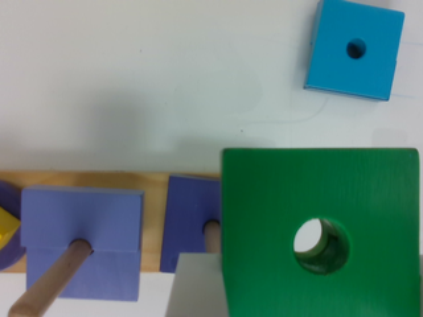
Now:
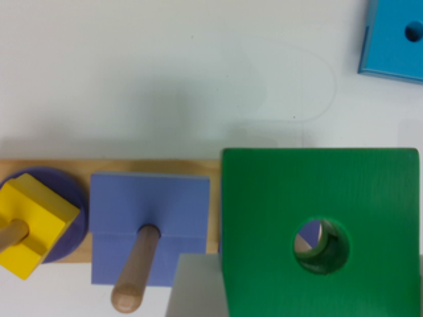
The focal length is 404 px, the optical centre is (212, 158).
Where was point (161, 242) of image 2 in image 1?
[93, 256]
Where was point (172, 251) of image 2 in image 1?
[105, 265]
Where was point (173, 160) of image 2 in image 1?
[120, 172]
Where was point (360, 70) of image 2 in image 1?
[304, 86]
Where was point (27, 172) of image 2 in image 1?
out of view
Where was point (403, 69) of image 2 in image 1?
[345, 85]
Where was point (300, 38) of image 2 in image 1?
[247, 54]
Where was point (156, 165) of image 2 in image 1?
[102, 177]
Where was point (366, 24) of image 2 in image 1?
[311, 40]
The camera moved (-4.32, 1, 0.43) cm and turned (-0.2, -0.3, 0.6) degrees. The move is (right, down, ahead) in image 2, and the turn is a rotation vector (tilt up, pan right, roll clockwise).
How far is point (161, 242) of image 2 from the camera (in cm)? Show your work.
In image 1: (93, 256)
Lens distortion: small
Without the rotation = (93, 256) rotated by (0.2, 0.3, -0.6) degrees = (96, 256)
Shift in x = 96 - 161 = -65 px
Pixels from centre = 96 - 212 = -116 px
Depth = (focal length * move right - pixels from centre * move ahead) / shift = (404 * (-4.32) - (-116) * 0.43) / (-65) = (-1745.28 - (-49.88)) / (-65) = -1695.4 / (-65) = 26.1 cm
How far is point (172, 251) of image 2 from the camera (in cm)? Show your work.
In image 1: (105, 265)
Lens distortion: small
Without the rotation = (105, 265) rotated by (0.2, 0.3, -0.6) degrees = (108, 264)
Shift in x = 108 - 172 = -64 px
Pixels from centre = 108 - 212 = -104 px
Depth = (focal length * move right - pixels from centre * move ahead) / shift = (404 * (-4.32) - (-104) * 0.43) / (-64) = (-1745.28 - (-44.72)) / (-64) = -1700.56 / (-64) = 26.6 cm
